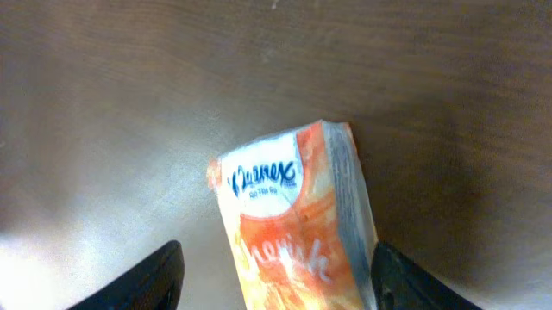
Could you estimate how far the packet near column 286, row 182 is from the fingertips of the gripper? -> approx. 2.8 centimeters
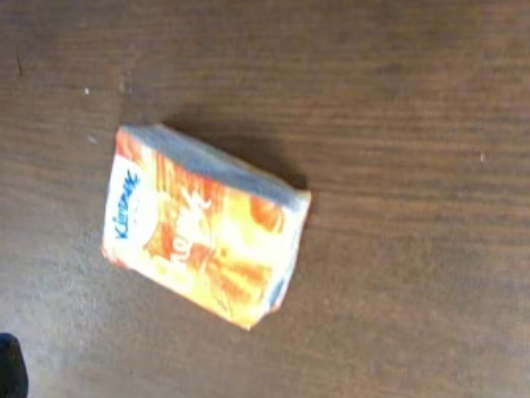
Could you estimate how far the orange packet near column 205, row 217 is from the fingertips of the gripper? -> approx. 9.0 centimeters
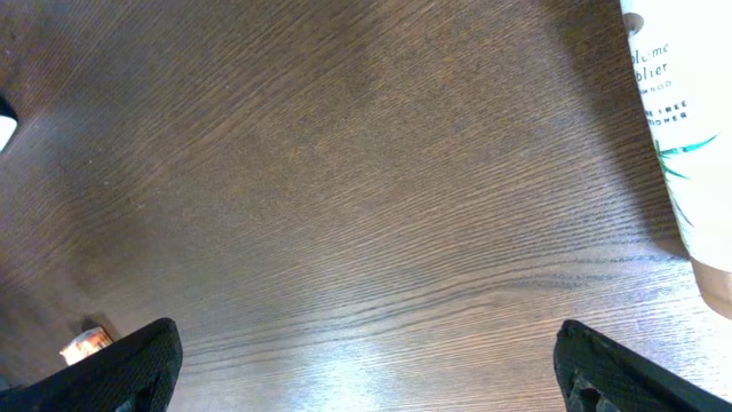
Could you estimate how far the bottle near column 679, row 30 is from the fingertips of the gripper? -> approx. 13.9 centimeters
